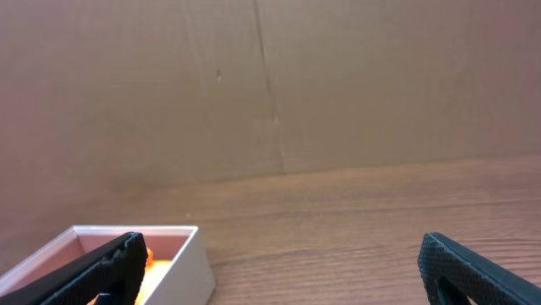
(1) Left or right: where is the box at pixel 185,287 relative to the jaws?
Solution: left
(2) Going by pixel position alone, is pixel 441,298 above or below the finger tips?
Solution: below
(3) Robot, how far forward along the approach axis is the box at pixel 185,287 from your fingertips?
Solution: 5.5in
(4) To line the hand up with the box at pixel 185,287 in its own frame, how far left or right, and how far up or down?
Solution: 3.9in left, 7.6in down
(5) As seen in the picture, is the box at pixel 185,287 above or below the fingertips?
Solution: below
